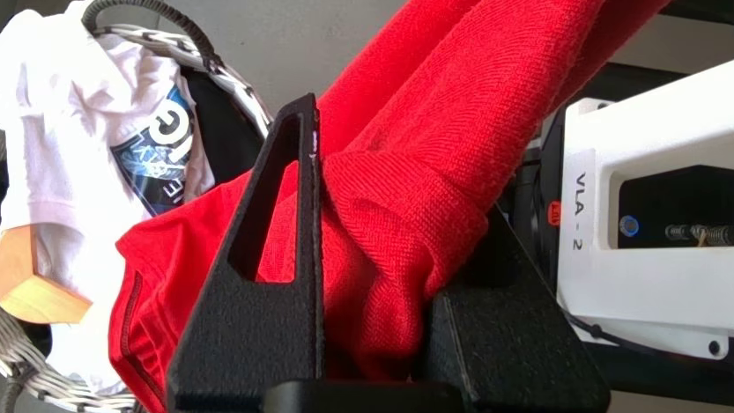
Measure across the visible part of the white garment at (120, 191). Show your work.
Actual span ≈ 20.9 cm
Endpoints: (1, 215), (211, 173)
Span in the image = √((211 - 1)² + (215 - 173)²) = 214 px
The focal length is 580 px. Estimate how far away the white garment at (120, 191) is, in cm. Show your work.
Depth = focal length × actual span / span in the image = 580 × 20.9 / 214 = 56.6 cm
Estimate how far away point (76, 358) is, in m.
0.563
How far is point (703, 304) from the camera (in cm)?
31.1
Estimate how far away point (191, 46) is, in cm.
59.8
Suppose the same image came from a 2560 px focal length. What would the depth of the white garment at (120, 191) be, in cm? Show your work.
Depth = focal length × actual span / span in the image = 2560 × 20.9 / 214 = 250.0 cm
